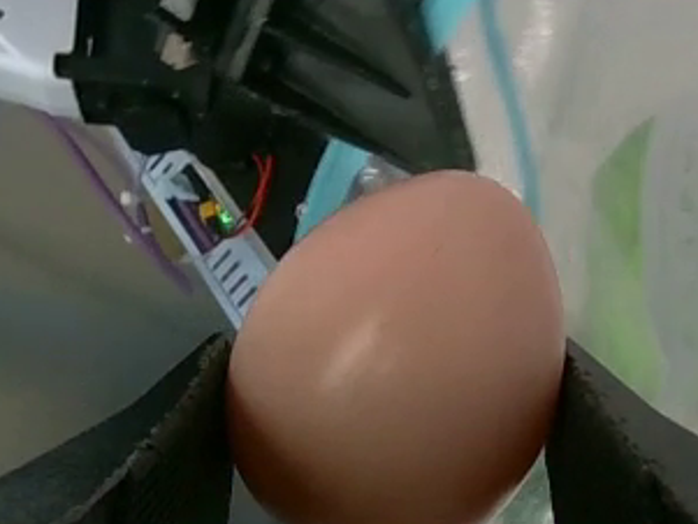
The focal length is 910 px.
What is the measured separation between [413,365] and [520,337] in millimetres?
17

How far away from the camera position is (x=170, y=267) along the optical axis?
23.80 inches

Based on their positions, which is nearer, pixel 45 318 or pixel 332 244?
pixel 332 244

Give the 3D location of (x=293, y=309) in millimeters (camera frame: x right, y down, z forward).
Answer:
(-7, 7, 124)

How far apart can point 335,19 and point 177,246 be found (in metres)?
0.341

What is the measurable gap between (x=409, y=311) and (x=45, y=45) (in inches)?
15.74

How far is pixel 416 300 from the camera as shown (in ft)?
0.390

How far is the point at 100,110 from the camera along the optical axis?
18.99 inches

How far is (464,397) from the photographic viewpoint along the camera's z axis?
11.8 cm

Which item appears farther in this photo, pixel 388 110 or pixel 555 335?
pixel 388 110

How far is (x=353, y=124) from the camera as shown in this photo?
30.5cm

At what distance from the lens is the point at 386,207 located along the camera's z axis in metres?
0.130

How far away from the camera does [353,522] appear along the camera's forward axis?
12.0 centimetres

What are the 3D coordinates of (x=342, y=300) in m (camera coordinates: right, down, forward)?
(-0.001, 0.005, 0.120)

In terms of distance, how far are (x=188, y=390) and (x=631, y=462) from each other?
55mm

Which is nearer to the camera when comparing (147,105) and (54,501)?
(54,501)

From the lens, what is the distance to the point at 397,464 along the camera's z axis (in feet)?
0.382

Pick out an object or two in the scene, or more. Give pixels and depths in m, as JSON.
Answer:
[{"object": "pink egg", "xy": [395, 360], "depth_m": 0.116}]
